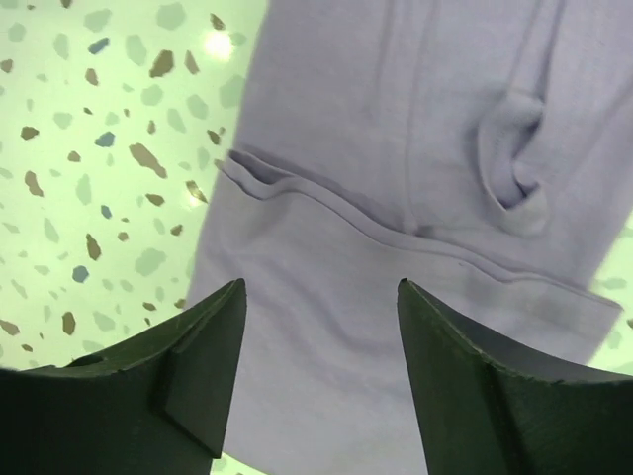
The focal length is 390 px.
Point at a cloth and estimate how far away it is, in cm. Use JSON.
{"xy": [438, 143], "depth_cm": 21.4}
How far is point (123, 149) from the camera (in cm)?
25.7
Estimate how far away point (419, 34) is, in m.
0.20
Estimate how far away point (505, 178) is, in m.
0.21
